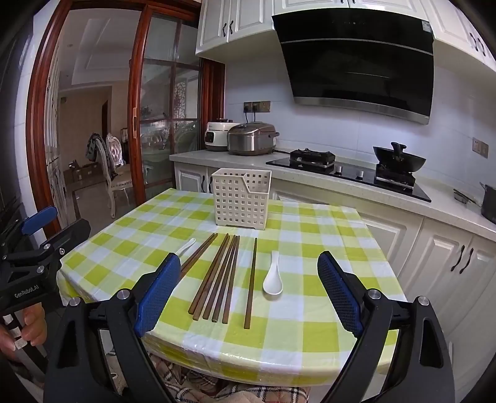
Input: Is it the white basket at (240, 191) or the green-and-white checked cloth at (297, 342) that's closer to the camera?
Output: The green-and-white checked cloth.
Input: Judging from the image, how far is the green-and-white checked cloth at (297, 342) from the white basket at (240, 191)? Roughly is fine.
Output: Around 36 centimetres.
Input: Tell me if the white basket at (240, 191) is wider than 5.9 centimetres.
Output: Yep.
